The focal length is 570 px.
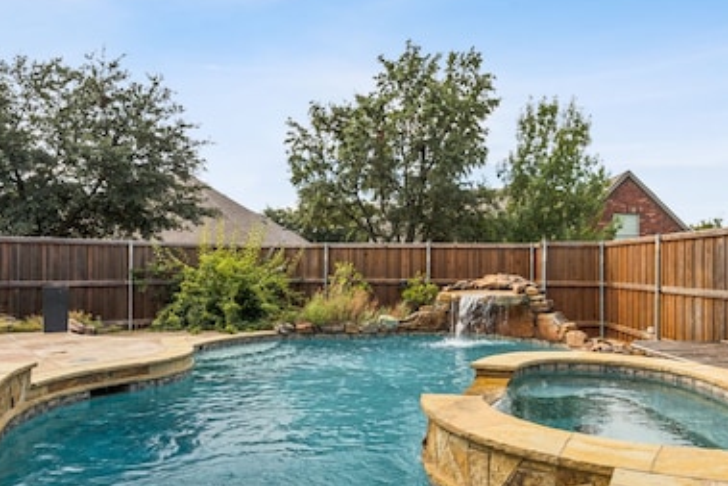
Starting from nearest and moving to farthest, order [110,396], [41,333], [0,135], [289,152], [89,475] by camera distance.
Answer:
[89,475] < [110,396] < [41,333] < [0,135] < [289,152]

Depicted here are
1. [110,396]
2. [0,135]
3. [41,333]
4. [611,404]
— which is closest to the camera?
[611,404]

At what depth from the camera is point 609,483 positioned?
2.61 m

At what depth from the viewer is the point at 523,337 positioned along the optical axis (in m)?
11.2

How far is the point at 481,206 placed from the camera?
2099cm

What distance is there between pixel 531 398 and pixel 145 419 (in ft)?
12.4

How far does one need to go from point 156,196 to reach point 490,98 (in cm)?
1184

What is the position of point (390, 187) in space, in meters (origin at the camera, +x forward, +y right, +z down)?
(20.27, 1.00, -1.97)

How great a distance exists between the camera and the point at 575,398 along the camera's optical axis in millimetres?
5494

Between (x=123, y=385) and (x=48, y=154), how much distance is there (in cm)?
1170

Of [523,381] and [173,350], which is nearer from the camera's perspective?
[523,381]

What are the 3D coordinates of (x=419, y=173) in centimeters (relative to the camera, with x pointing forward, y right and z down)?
(2033, 203, -246)

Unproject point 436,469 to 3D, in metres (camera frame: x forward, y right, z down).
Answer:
(3.82, 0.51, 1.55)

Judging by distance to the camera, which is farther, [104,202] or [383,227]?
[383,227]

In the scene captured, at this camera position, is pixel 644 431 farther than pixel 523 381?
No

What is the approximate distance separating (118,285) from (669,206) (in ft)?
73.6

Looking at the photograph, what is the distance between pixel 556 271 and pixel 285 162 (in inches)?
460

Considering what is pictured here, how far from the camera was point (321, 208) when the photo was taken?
20.9 meters

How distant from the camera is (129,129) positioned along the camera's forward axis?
1650 centimetres

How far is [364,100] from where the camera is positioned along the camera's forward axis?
2051cm

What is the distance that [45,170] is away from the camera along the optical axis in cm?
1591

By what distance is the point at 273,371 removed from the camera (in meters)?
7.90

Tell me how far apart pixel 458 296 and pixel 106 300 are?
7.22 m
